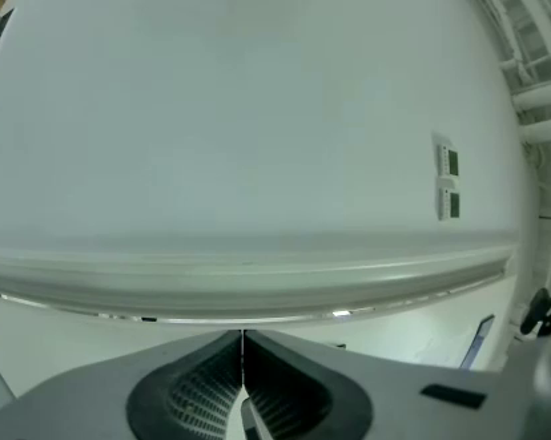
Q: What's the distance between pixel (x=258, y=287) and the blank white wall located at (x=238, y=87)? Report lengths in centimeters. Answer 'absent' if you can't see it.
A: 38.0 cm
